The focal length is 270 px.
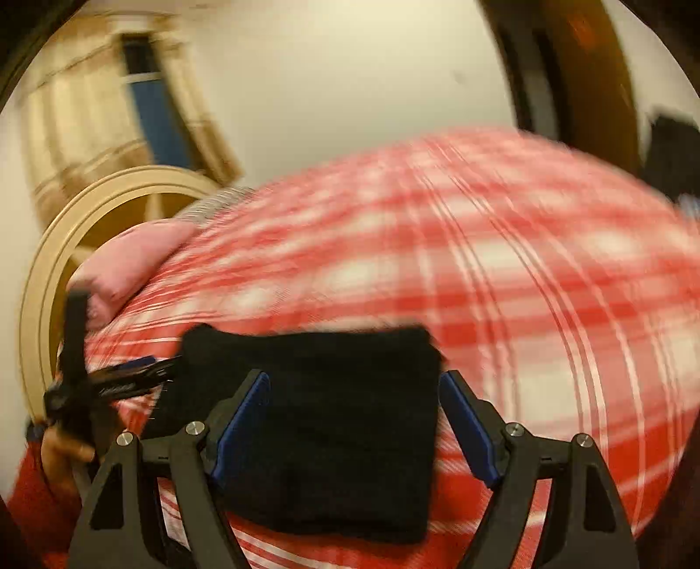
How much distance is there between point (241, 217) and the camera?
897mm

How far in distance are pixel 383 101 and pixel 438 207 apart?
188.5 cm

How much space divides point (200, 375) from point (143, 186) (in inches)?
61.32

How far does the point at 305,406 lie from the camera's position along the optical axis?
0.548 ft

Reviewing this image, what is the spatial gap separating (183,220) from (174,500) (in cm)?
113.2

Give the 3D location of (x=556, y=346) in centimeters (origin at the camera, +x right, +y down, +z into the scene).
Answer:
(15.6, 3.5, 16.0)

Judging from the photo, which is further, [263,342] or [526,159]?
[526,159]

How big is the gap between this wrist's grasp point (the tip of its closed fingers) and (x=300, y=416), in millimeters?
62

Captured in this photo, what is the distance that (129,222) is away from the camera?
1026 millimetres

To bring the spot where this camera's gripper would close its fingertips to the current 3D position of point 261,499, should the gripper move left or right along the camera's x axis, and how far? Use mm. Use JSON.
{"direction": "left", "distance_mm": 58}

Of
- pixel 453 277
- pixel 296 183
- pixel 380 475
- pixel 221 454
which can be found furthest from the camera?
pixel 296 183

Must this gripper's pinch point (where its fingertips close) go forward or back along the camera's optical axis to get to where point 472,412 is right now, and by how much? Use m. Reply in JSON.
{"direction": "back", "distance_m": 0.047}

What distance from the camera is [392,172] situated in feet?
2.266

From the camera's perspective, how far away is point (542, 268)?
22.4cm

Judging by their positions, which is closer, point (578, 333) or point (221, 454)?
point (221, 454)

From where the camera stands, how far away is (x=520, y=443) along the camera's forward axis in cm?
6.2

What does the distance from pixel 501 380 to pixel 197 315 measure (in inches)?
16.85

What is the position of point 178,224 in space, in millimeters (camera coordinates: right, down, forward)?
(-724, -320, 916)

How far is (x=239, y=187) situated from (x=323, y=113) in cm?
92.0

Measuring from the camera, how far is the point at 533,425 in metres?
0.131

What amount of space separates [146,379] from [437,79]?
8.140ft

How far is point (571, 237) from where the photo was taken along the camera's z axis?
9.59 inches

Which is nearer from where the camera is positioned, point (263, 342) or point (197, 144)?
point (263, 342)

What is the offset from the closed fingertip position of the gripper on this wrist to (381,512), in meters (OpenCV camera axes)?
(0.014, 0.073, -0.022)

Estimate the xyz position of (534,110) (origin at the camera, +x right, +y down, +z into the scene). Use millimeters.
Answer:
(2643, -2769, 2471)

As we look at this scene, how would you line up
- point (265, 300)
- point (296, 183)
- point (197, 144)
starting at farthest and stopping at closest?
point (197, 144), point (296, 183), point (265, 300)

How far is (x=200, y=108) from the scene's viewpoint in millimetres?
1413
